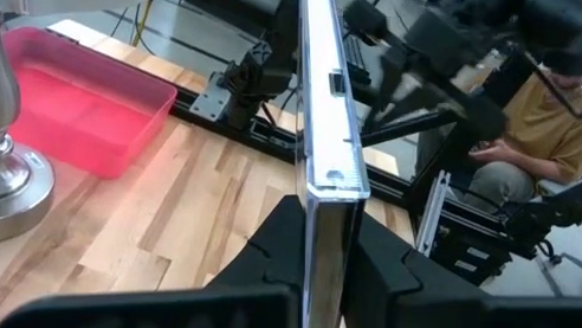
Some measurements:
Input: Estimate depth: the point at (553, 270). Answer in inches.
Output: 95.8 in
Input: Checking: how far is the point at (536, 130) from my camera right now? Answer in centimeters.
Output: 172.0 cm
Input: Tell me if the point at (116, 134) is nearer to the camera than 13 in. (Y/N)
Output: N
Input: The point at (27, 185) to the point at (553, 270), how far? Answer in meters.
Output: 2.882 m
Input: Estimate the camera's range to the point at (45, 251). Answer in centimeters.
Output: 39.6 cm
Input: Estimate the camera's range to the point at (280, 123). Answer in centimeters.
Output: 77.8 cm
